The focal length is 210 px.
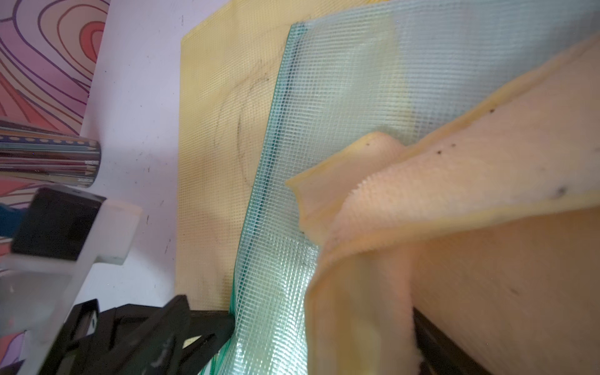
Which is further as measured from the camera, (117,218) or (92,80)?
(92,80)

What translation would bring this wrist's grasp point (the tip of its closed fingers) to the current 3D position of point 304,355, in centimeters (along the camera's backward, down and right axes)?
(-5.4, 6.0, 0.4)

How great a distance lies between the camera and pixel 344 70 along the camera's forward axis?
15.0cm

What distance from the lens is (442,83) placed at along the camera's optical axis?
11.8cm

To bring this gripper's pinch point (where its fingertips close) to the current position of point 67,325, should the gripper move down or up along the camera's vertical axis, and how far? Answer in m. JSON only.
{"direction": "down", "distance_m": 0.032}

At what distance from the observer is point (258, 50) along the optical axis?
0.20m

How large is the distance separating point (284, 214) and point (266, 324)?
8.3 centimetres

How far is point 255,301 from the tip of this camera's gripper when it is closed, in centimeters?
9.4

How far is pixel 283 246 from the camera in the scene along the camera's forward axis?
16.4 cm

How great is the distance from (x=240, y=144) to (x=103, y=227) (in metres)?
0.12

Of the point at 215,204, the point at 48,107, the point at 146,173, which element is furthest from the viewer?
the point at 48,107

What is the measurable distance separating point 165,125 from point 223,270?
0.20 metres

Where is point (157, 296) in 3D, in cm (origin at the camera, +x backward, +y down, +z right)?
(-23.4, 11.4, -14.9)

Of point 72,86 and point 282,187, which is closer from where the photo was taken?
point 282,187

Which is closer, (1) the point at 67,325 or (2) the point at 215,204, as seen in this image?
(1) the point at 67,325

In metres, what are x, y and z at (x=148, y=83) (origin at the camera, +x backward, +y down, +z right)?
(-0.311, -0.144, -0.213)

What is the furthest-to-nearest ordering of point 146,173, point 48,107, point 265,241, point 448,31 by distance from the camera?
point 48,107, point 146,173, point 265,241, point 448,31

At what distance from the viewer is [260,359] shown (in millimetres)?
165

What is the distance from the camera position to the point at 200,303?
0.20 meters

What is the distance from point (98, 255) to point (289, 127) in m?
0.14

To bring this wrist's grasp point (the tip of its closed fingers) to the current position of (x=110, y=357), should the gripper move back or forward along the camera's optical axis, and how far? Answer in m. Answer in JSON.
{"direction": "back", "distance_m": 0.030}

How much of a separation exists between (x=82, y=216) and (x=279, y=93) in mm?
153

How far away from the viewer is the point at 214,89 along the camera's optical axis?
0.23 meters

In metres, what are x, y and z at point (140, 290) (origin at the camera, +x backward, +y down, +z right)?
(-0.250, 0.114, -0.181)

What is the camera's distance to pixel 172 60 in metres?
0.29

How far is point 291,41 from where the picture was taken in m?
0.18

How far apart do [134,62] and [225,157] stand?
0.29 m
